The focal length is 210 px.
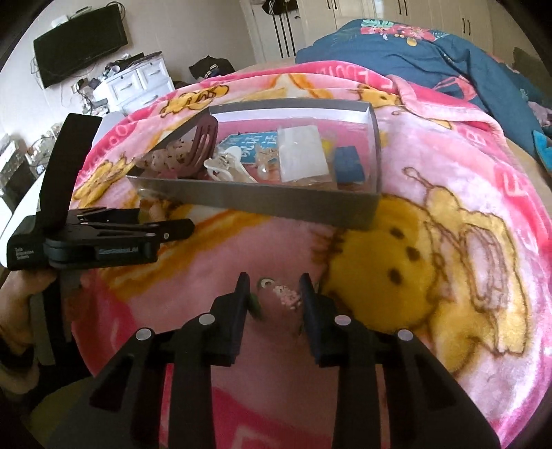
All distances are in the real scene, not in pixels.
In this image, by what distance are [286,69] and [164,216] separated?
1.890ft

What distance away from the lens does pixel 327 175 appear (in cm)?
16.1

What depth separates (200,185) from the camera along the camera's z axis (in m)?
0.191

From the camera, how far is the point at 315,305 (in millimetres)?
87

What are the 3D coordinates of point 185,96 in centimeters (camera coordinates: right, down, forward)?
(-29.6, -43.2, 56.1)

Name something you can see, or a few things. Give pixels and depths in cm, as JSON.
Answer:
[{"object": "small floral earring", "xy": [288, 294], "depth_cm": 13.7}]

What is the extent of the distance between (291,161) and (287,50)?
11.270 feet

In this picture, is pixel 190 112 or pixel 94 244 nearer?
pixel 94 244

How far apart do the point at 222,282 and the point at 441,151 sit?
0.299 meters

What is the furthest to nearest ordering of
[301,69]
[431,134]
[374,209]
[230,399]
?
[301,69]
[431,134]
[374,209]
[230,399]

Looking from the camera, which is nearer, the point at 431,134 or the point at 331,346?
the point at 331,346

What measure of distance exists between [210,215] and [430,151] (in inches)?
10.96

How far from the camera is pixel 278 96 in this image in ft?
1.395

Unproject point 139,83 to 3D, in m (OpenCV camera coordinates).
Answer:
(-0.959, -1.016, 1.008)

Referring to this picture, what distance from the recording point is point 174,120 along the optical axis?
18.04 inches

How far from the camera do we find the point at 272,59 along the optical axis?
8.535ft

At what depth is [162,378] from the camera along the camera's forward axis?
0.055m

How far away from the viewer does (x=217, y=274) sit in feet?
0.514
